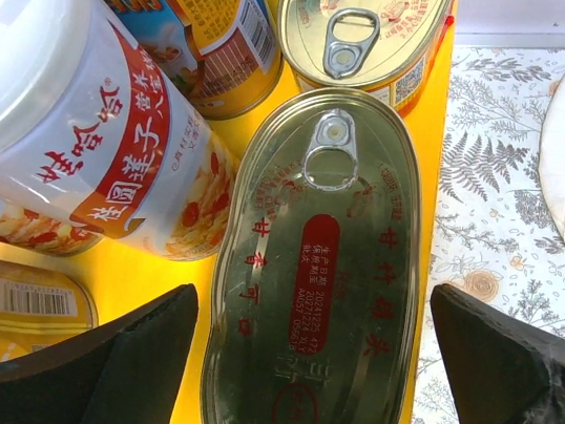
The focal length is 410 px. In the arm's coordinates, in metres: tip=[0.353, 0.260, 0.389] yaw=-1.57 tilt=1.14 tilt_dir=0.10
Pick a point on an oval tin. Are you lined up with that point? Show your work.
Oval tin: pixel (316, 296)
Spot straight below the gripper: (314, 292)
Offset right in the image ≈ 0.002 m
Offset up in the image ≈ -0.003 m
Image right, in the arm's axes = (cos(yaw), sin(yaw)) = (cos(-1.57), sin(-1.57)) = (0.001, -1.000)
Image up, in the arm's axes = (-sin(yaw), cos(yaw)) = (1.000, 0.001)
Move = offset right · image right + offset up · image up = 0.002 · (0.001, -1.000) + (-0.003) · (1.000, 0.001) = (-0.003, -0.002) m
New position = tip + move = (0.353, 0.260) + (-0.003, -0.002) = (0.350, 0.258) m
Distance to move = √((-0.003)² + (-0.002)²) = 0.004 m
Lined up (within 0.02 m)? 0.004 < 0.02, so yes
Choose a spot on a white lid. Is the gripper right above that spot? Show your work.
White lid: pixel (32, 25)
Spot straight below the gripper: (314, 292)
Offset right in the image ≈ -0.044 m
Offset up in the image ≈ 0.048 m
Image right, in the arm's axes = (cos(yaw), sin(yaw)) = (cos(-1.57), sin(-1.57)) = (0.001, -1.000)
Image up, in the arm's axes = (-sin(yaw), cos(yaw)) = (1.000, 0.001)
Move = offset right · image right + offset up · image up = -0.044 · (0.001, -1.000) + 0.048 · (1.000, 0.001) = (0.048, 0.044) m
New position = tip + move = (0.353, 0.260) + (0.048, 0.044) = (0.401, 0.304) m
Distance to move = √(0.048² + 0.044²) = 0.065 m
Lined up (within 0.02 m)? 0.065 ≥ 0.02, so no
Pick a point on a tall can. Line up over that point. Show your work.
Tall can: pixel (89, 141)
Spot straight below the gripper: (314, 292)
Offset right in the image ≈ -0.044 m
Offset up in the image ≈ 0.031 m
Image right, in the arm's axes = (cos(yaw), sin(yaw)) = (cos(-1.57), sin(-1.57)) = (0.001, -1.000)
Image up, in the arm's axes = (-sin(yaw), cos(yaw)) = (1.000, 0.001)
Move = offset right · image right + offset up · image up = -0.044 · (0.001, -1.000) + 0.031 · (1.000, 0.001) = (0.031, 0.044) m
New position = tip + move = (0.353, 0.260) + (0.031, 0.044) = (0.384, 0.304) m
Distance to move = √(0.031² + 0.044²) = 0.054 m
Lined up to begin with (within 0.02 m)? 0.054 ≥ 0.02, so no
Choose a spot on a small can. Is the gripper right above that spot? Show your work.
Small can: pixel (209, 36)
Spot straight below the gripper: (314, 292)
Offset right in the image ≈ -0.037 m
Offset up in the image ≈ 0.099 m
Image right, in the arm's axes = (cos(yaw), sin(yaw)) = (cos(-1.57), sin(-1.57)) = (0.001, -1.000)
Image up, in the arm's axes = (-sin(yaw), cos(yaw)) = (1.000, 0.001)
Move = offset right · image right + offset up · image up = -0.037 · (0.001, -1.000) + 0.099 · (1.000, 0.001) = (0.099, 0.037) m
New position = tip + move = (0.353, 0.260) + (0.099, 0.037) = (0.452, 0.297) m
Distance to move = √(0.099² + 0.037²) = 0.106 m
Lined up (within 0.02 m)? 0.106 ≥ 0.02, so no
